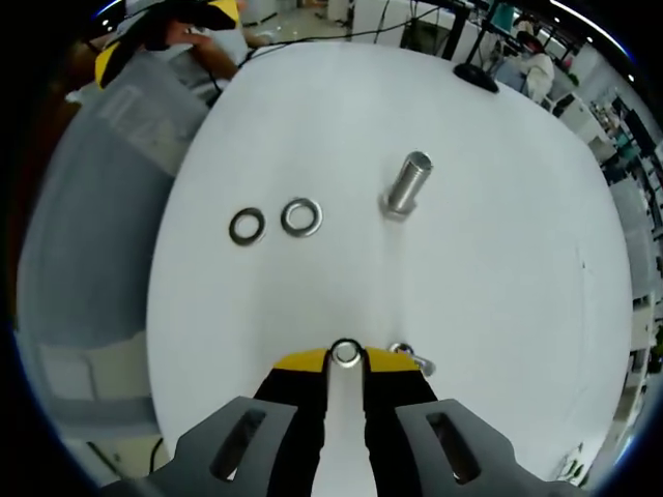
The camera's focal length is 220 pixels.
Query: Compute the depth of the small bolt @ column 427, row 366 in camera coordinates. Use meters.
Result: 0.150 m
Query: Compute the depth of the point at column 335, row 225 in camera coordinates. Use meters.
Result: 0.181 m
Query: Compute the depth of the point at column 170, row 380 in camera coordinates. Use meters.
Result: 0.136 m
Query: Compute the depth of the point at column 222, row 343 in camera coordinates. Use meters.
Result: 0.151 m
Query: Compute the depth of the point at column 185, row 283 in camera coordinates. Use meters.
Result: 0.163 m
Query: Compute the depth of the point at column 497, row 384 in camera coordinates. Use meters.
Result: 0.144 m
